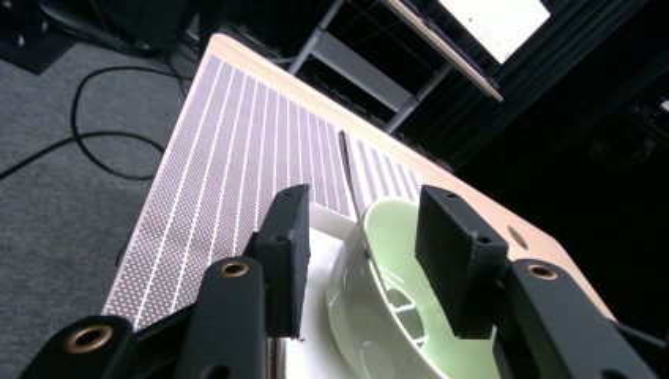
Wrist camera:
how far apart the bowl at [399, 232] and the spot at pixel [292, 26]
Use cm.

221.0

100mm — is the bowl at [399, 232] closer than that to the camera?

no

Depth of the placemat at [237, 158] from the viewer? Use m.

0.260

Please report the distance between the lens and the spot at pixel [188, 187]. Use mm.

213

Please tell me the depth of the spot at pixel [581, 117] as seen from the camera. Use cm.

154.4

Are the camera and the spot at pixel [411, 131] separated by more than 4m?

no

